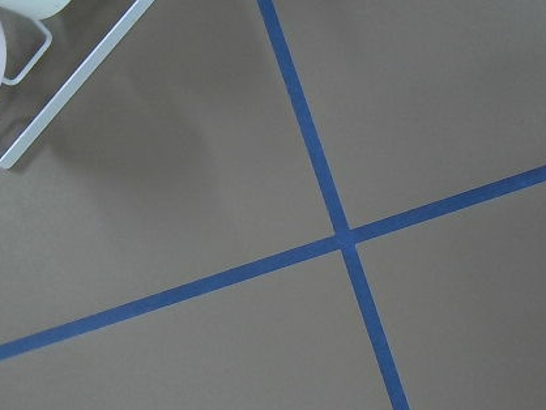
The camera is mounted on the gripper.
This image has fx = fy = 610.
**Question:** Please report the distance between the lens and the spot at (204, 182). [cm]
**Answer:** 41.2 centimetres.

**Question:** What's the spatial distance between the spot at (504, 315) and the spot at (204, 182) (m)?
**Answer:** 0.213 metres.

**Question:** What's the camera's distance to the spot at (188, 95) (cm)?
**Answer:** 42.2 centimetres.

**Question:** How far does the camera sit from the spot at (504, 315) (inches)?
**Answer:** 14.5 inches.

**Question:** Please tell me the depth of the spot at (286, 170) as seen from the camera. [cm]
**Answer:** 40.4 centimetres.

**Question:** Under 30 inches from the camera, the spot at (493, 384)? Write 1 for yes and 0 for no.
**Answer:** 1

